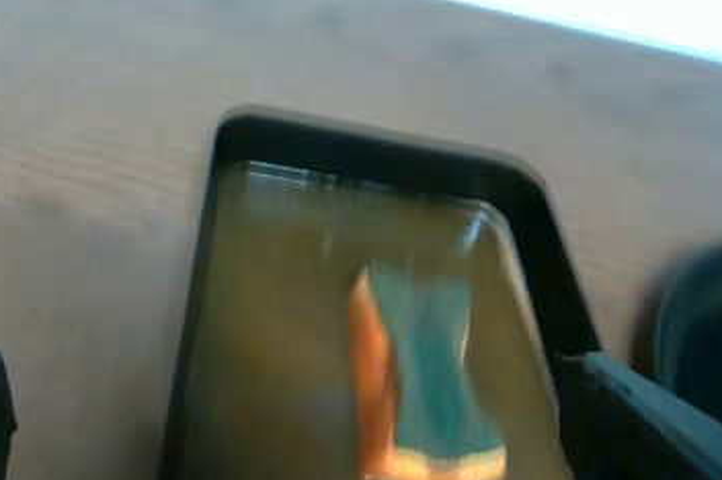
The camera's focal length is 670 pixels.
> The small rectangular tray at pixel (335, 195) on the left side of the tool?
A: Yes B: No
B
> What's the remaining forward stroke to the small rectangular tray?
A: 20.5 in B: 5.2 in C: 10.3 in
C
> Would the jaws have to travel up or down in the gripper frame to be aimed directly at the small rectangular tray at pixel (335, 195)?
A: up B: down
B
